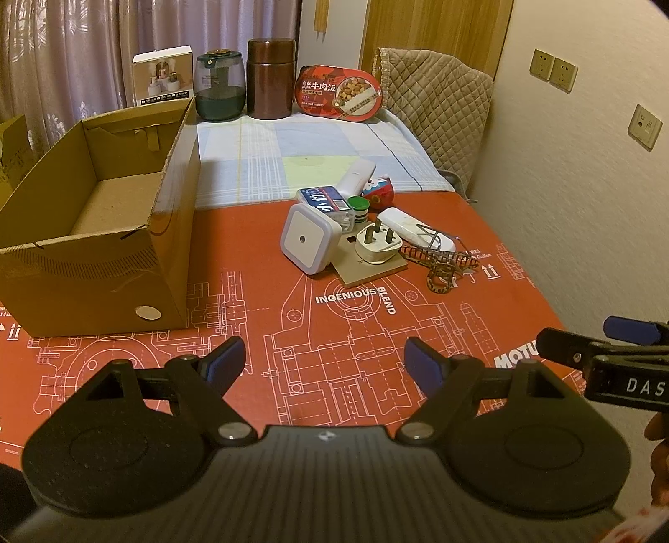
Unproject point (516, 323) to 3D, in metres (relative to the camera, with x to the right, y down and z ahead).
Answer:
(0.228, 0.071, 0.318)

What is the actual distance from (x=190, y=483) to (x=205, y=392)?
1.33 inches

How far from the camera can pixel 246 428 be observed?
60mm

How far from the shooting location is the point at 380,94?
64.1 cm

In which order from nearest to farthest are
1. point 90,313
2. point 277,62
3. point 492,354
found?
point 90,313 < point 492,354 < point 277,62

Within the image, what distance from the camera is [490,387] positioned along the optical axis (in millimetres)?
84

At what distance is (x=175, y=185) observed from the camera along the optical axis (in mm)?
275

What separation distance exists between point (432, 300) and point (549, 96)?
81.2 centimetres

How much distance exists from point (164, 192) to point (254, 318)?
146 mm

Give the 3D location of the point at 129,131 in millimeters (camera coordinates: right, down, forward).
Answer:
(-319, -216, 398)

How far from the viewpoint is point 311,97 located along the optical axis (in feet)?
2.186

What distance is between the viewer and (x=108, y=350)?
0.801ft

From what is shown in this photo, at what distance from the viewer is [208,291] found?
31.4cm

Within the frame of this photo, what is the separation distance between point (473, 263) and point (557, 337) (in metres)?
0.254

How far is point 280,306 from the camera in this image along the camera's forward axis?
31.2cm

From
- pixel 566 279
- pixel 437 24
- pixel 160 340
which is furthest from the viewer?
pixel 566 279

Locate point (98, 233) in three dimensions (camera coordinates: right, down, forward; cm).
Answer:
(-16.2, -2.2, 17.7)

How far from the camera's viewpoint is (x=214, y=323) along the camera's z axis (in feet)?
0.942

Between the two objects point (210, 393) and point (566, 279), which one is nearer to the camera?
point (210, 393)

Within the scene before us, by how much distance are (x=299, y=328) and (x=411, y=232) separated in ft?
0.653

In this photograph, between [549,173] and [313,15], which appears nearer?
[549,173]

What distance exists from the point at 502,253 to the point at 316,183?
0.306 metres

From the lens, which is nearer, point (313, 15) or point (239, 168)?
point (239, 168)
